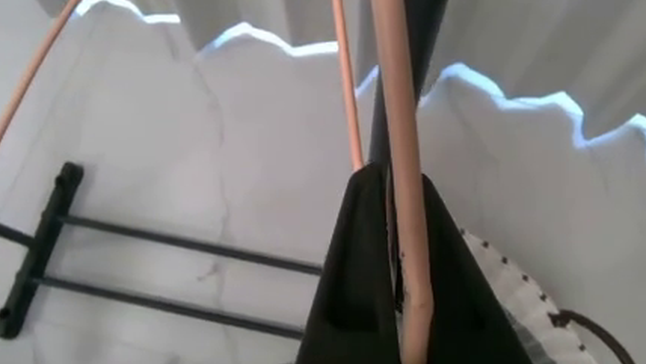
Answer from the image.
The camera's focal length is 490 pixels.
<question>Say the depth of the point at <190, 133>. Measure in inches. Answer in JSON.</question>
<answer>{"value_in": 48.3}</answer>
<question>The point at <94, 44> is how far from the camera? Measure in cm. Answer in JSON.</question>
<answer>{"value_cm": 132.2}</answer>
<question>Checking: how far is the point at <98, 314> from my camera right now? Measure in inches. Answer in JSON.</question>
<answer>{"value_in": 42.7}</answer>
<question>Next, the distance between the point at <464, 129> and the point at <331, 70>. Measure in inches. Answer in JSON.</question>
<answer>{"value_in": 14.6}</answer>
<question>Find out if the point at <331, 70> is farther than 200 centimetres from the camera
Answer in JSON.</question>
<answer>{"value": false}</answer>
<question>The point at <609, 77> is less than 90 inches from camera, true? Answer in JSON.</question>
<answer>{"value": true}</answer>
